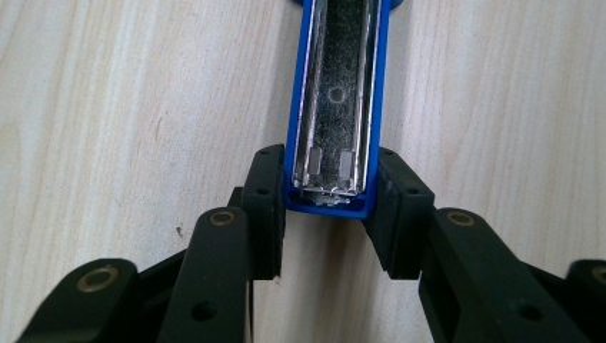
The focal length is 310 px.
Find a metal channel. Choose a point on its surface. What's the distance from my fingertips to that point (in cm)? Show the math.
Where the fingertips would meet: at (330, 177), depth: about 11.2 cm
Metal channel: at (338, 89), depth: about 9.3 cm
Ahead = object depth - fingertip depth = 9.3 - 11.2 = -1.9 cm
Right of the fingertips: about 0.1 cm
Down from the fingertips: about -2.7 cm
Total distance = sqrt(ahead^2 + right^2 + down^2) = sqrt((-1.9)^2 + 0.1^2 + (-2.7)^2) = 3.3 cm
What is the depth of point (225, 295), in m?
0.052
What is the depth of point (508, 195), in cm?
11.5
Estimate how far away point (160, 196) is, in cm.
11.8
